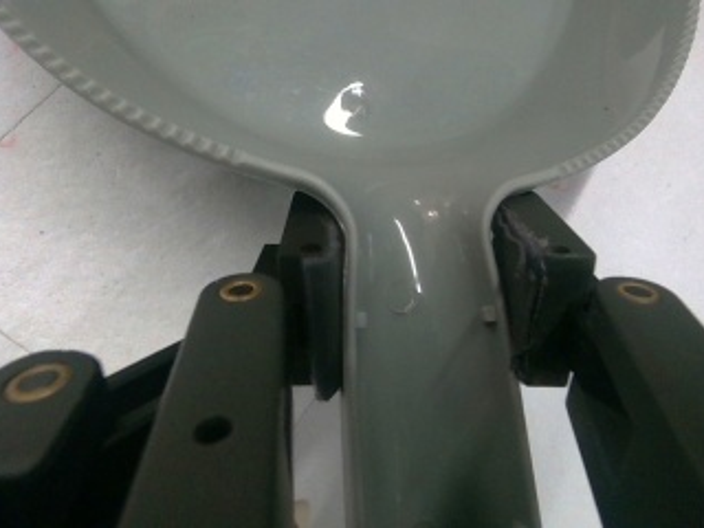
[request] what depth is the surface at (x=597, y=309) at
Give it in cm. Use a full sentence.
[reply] The z-distance from the camera to the surface at (x=597, y=309) is 7.2 cm.
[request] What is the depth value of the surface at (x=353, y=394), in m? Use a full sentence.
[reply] The surface at (x=353, y=394) has a depth from the camera of 0.084 m.
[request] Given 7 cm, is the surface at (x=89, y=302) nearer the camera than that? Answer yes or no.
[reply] No.
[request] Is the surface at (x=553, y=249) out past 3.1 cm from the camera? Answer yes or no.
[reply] Yes.
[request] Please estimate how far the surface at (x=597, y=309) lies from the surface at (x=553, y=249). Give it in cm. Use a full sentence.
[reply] The distance separating the surface at (x=597, y=309) and the surface at (x=553, y=249) is roughly 1.1 cm.
